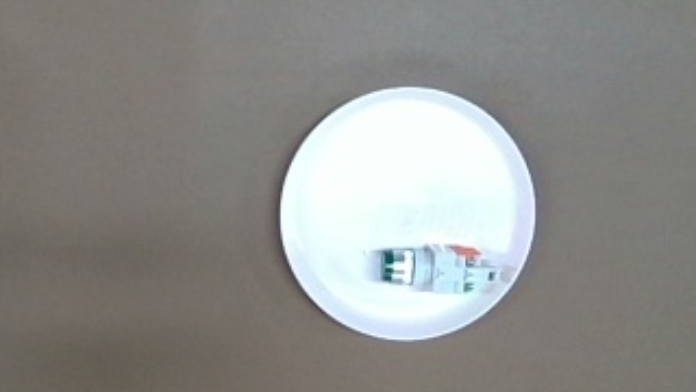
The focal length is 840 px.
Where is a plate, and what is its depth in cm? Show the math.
Position in the image: (409, 166)
Endpoints: (281, 213), (533, 213)
Size in pixels = 533 - 281 = 252 px
Actual size ≈ 18.4 cm
Depth = focal length × actual size / size in pixels = 840 × 18.4 / 252 = 61.3 cm
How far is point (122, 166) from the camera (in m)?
0.627
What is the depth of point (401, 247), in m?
0.622
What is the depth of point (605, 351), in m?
0.633
